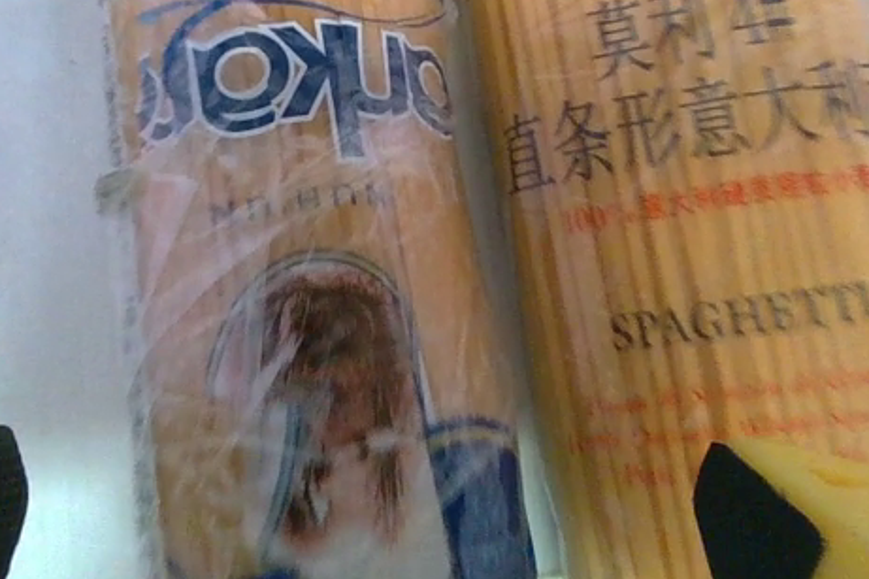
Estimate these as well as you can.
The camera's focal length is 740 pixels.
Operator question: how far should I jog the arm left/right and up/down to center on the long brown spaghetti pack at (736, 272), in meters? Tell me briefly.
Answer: It needs 0.060 meters right and 0.004 meters up.
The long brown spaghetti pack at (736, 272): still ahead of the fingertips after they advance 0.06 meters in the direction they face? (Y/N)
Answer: N.
